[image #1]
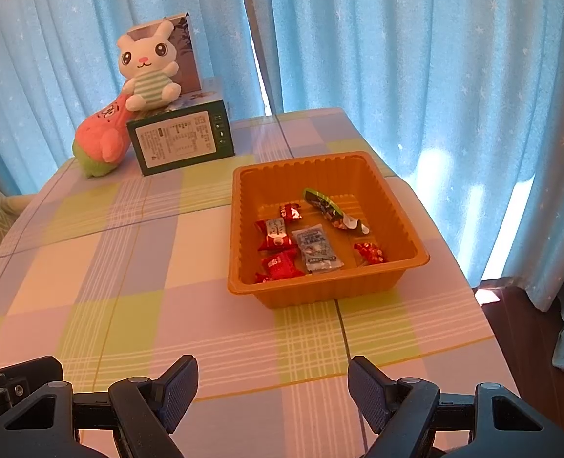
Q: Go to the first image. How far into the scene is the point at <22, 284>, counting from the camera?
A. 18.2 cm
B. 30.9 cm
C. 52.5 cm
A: C
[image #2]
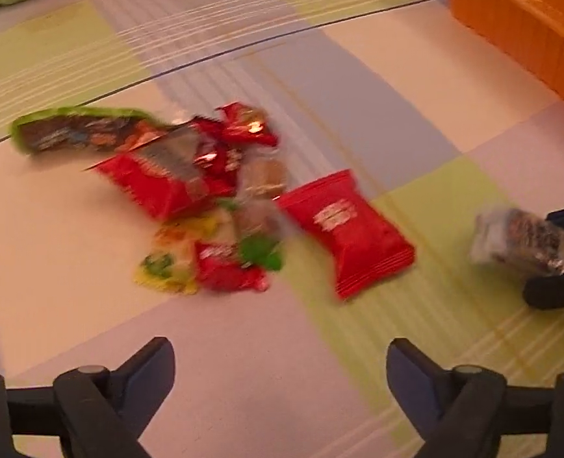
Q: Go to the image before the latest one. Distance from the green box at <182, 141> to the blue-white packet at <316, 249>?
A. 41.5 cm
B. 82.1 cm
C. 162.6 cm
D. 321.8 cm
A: A
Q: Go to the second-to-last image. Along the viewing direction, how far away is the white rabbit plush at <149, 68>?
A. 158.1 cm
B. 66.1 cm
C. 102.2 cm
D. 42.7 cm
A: B
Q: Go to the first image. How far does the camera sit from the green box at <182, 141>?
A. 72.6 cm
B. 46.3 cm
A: A
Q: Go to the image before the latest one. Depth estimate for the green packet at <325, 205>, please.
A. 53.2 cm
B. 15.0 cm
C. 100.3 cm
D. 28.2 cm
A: A
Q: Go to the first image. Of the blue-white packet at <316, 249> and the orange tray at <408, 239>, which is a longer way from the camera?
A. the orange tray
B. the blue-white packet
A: B
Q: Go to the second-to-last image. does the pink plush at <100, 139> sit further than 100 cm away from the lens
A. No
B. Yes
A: A
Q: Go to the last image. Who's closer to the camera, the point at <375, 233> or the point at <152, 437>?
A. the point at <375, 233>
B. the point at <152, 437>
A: B
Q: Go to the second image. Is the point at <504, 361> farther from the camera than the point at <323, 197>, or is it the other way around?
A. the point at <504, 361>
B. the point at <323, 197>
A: B
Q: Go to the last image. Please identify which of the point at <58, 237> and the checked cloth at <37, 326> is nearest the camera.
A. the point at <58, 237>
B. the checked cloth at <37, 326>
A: B
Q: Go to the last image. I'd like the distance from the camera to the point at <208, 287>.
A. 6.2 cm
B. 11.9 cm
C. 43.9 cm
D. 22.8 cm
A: D
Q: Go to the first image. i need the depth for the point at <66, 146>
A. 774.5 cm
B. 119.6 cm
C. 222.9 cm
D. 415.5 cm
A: B
